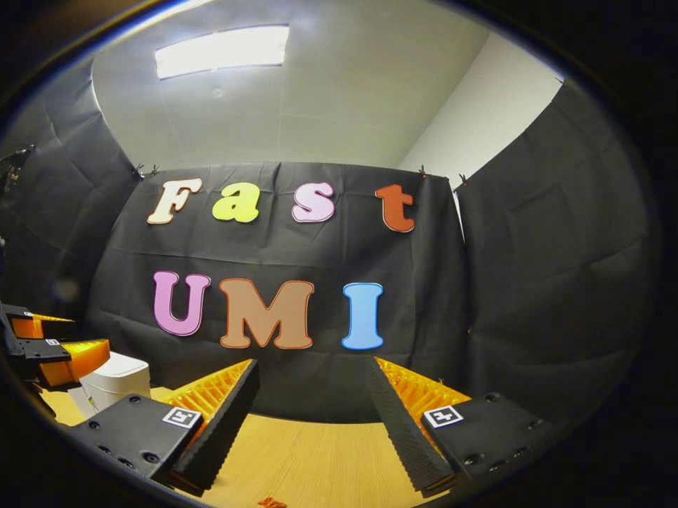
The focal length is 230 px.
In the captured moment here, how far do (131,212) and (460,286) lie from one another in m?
1.904

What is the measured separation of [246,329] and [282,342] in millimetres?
150

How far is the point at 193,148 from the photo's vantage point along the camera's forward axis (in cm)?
271.2

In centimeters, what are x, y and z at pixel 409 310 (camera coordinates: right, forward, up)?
(28.9, 88.4, -24.6)

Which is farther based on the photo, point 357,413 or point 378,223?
point 378,223

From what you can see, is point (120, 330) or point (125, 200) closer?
point (120, 330)

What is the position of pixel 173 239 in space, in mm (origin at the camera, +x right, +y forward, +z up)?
(-799, 930, 104)

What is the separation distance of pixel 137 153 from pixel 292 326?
4.105 m

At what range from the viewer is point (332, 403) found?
70.2 cm

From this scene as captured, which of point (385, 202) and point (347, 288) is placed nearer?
point (347, 288)

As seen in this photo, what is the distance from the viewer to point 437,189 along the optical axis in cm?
129.2

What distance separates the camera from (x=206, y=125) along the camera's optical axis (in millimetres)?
2398

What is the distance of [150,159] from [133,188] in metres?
2.542

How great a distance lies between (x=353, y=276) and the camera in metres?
0.945

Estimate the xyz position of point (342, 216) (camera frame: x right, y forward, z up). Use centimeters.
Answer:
(1.9, 110.6, 20.7)

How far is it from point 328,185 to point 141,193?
4.124 feet

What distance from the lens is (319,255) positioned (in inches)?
37.91

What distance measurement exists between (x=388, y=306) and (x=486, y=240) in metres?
0.601

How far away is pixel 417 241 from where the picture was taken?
1.080 metres

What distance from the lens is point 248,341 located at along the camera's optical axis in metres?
0.772

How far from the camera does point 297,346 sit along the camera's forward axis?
0.789 m
